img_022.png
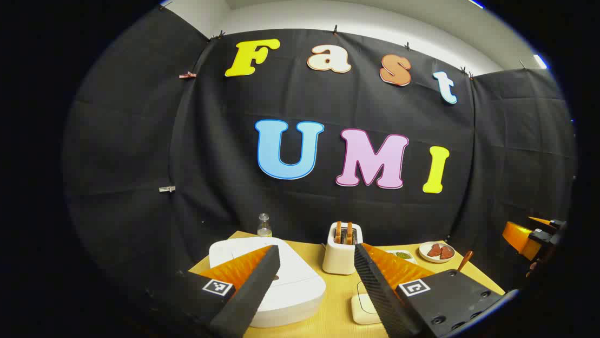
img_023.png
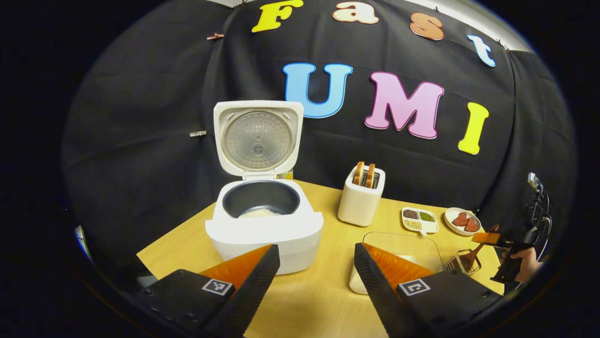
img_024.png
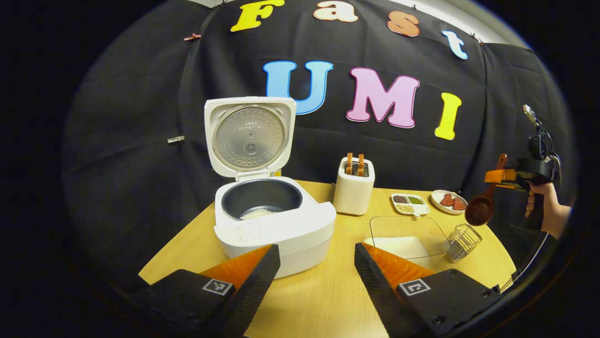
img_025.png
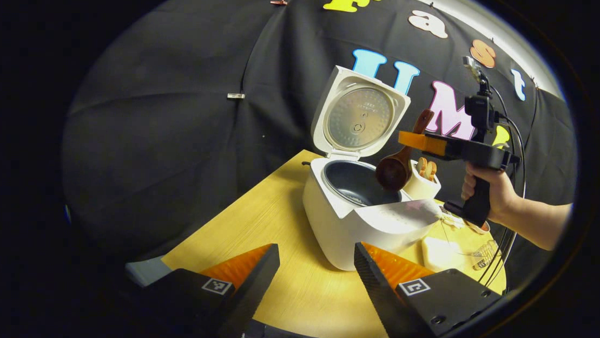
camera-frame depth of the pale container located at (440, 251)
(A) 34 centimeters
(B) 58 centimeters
A
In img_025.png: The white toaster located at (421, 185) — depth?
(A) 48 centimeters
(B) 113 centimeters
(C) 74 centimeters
A
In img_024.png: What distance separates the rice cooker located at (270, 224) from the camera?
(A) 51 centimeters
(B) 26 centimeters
B
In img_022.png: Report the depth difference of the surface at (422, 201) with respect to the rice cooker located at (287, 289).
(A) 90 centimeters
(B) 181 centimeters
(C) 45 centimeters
C
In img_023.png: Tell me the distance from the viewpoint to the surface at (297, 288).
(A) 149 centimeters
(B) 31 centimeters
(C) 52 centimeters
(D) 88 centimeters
B
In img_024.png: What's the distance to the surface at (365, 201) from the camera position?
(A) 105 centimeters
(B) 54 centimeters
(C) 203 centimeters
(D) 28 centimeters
B
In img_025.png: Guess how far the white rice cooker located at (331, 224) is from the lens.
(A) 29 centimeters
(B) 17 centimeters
A
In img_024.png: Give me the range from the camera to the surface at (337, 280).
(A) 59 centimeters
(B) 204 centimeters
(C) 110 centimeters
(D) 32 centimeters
D
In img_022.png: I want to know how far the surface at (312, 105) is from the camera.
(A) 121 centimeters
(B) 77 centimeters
B
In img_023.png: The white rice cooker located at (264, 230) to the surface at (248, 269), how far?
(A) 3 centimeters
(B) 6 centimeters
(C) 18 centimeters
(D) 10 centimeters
C
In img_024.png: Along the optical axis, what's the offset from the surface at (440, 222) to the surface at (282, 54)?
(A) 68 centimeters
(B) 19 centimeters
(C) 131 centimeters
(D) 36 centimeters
B
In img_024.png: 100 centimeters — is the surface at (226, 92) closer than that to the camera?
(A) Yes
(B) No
A
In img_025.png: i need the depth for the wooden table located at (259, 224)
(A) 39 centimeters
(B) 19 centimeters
A
